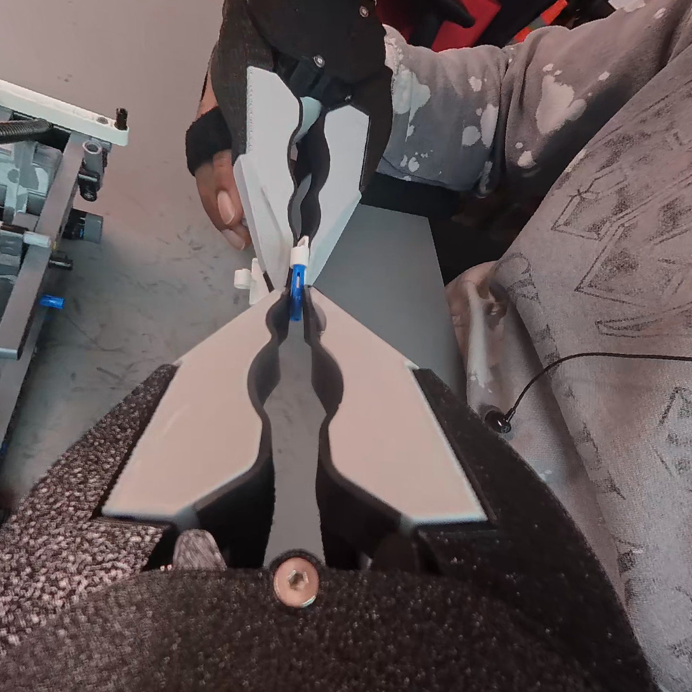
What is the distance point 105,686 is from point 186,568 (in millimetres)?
15

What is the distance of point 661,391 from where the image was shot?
203 millimetres

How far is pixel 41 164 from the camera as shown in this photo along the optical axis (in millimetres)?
150

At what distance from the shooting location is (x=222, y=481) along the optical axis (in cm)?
6.8

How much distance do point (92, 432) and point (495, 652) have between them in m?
0.075

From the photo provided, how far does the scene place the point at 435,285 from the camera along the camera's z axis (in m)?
0.341

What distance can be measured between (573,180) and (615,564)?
0.744 ft

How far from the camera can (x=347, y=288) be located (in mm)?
287

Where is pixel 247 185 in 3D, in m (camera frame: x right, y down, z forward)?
(-0.044, -0.070, 0.162)

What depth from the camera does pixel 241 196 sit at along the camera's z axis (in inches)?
6.60

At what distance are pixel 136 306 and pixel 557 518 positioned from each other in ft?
0.666

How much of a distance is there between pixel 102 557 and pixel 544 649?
0.060m

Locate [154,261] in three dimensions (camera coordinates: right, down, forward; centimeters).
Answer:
(-11.5, -5.1, 21.7)

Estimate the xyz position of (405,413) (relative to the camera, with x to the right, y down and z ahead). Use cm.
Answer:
(1.2, 1.4, 8.6)

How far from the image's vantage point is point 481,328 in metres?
0.301

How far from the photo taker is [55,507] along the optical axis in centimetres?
6.0

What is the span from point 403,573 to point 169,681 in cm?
3.1

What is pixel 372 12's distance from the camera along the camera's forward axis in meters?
0.192
